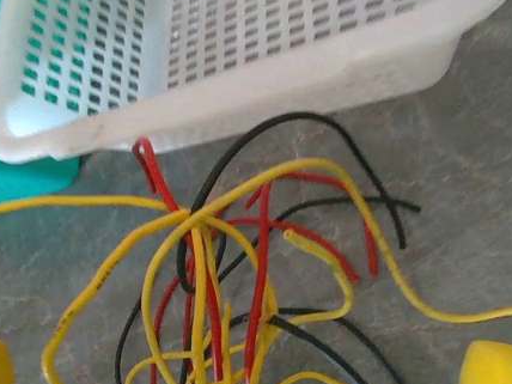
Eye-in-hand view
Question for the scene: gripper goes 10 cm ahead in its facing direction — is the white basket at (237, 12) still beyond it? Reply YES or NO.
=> YES
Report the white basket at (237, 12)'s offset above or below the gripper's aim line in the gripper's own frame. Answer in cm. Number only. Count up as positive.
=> 4.1
